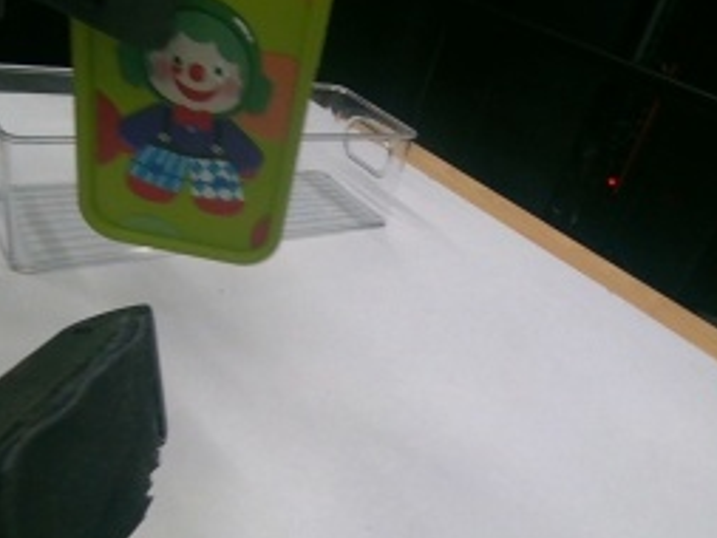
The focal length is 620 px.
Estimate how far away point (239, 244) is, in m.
0.234
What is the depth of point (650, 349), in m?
0.416
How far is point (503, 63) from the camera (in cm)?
156.2
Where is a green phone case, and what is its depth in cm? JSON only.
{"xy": [194, 106], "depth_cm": 20.1}
